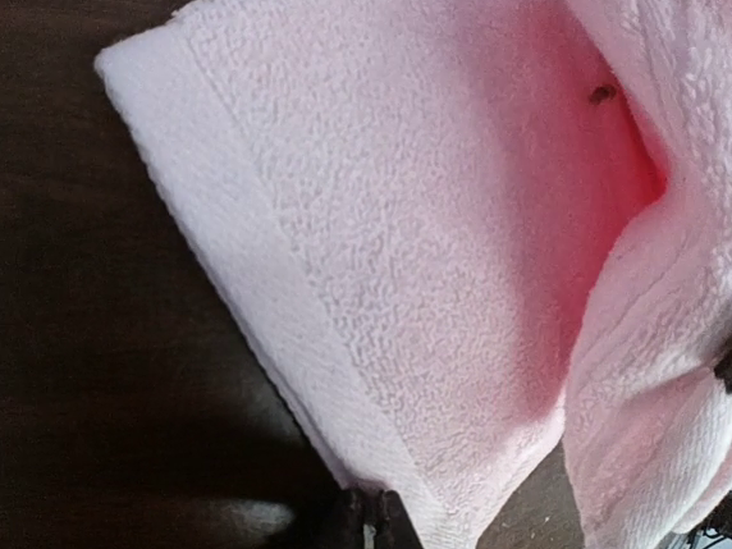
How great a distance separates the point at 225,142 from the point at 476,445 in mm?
96

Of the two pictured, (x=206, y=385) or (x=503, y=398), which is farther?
(x=503, y=398)

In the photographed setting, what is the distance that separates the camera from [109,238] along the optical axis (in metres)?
0.067

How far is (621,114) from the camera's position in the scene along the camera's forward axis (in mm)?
127

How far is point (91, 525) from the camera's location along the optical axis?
0.205ft

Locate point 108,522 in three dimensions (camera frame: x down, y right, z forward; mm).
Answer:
(48, -51, 64)

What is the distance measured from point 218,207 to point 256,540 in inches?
2.83

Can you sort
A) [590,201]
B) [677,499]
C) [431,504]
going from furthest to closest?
[590,201] → [431,504] → [677,499]

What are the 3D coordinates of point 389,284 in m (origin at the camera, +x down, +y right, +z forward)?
(0.002, 0.005, 0.091)

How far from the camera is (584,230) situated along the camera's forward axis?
0.404 feet

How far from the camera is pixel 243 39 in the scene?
72mm

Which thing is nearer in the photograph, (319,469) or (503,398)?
(319,469)

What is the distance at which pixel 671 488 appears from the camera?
0.065m

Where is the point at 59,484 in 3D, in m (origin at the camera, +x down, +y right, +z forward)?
(0.039, -0.058, 0.060)

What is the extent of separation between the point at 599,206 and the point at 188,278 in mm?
123

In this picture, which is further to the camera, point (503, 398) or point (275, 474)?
point (503, 398)

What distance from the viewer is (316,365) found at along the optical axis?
0.279ft

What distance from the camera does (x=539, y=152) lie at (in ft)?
0.365

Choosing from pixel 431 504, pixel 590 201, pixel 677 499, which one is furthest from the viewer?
pixel 590 201

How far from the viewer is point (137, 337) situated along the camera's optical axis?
0.070m

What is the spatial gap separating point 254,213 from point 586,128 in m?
0.109

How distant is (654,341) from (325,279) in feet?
0.210

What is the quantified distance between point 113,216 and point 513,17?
0.114m
